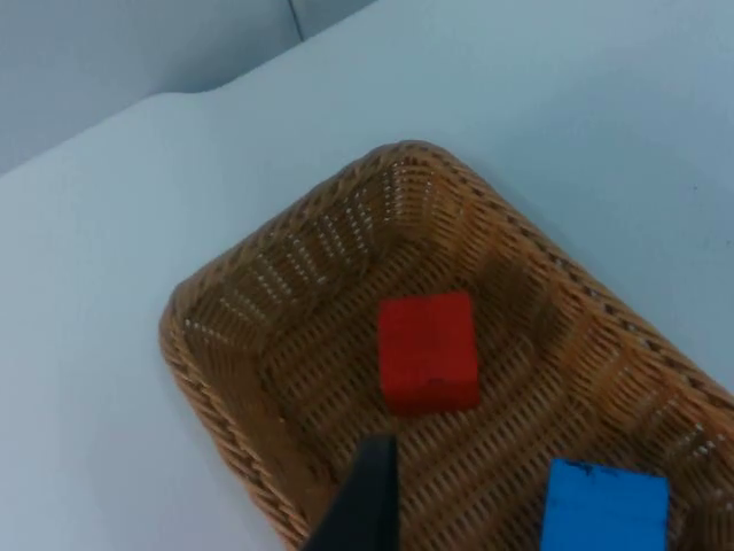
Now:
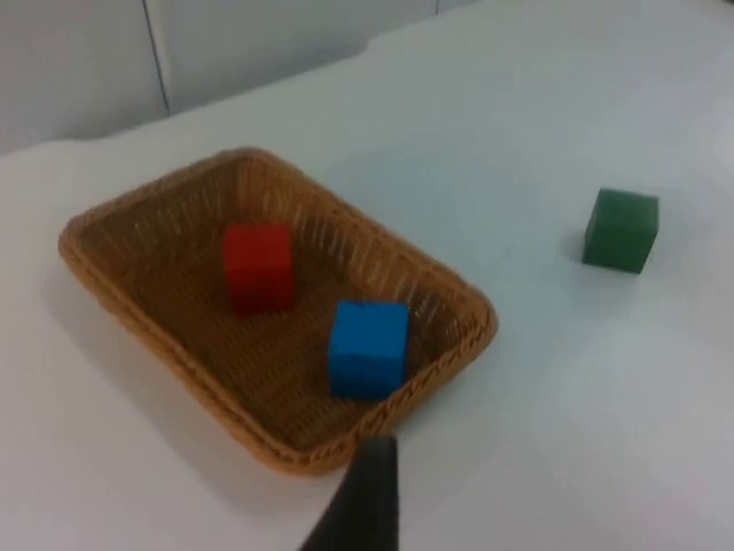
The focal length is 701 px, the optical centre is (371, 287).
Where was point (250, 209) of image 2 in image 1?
[412, 226]
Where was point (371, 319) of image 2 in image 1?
[606, 503]
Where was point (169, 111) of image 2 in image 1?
[300, 33]
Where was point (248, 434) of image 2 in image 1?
out of view
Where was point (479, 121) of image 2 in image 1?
out of view
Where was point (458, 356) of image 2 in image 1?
out of view
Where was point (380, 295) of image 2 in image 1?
[608, 397]
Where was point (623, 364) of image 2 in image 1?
out of view
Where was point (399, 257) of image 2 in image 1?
[648, 365]
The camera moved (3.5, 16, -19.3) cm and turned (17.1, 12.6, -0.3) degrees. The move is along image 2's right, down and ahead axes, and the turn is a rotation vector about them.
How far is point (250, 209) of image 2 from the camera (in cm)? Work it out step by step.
Same point in image 1: (412, 226)
Lens distortion: small
Corrected for the turn = (412, 226) rotated by (-17.1, -12.6, 0.3) degrees = (255, 439)
Parallax in y = 439 - 209 = 230 px
Pixels from centre = 439 - 287 = 152 px
Depth = (focal length * move down - pixels from centre * move ahead) / parallax = (701 * 16 - 152 * (-19.3)) / 230 = (11216 - (-2933.6)) / 230 = 14149.6 / 230 = 61.5 cm
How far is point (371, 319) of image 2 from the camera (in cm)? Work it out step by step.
Same point in image 1: (606, 503)
Lens distortion: small
Corrected for the turn = (606, 503) rotated by (-17.1, -12.6, 0.3) degrees = (463, 746)
Parallax in y = 746 - 319 = 427 px
Pixels from centre = 746 - 287 = 459 px
Depth = (focal length * move down - pixels from centre * move ahead) / parallax = (701 * 16 - 459 * (-19.3)) / 427 = (11216 - (-8858.7)) / 427 = 20074.7 / 427 = 47.0 cm
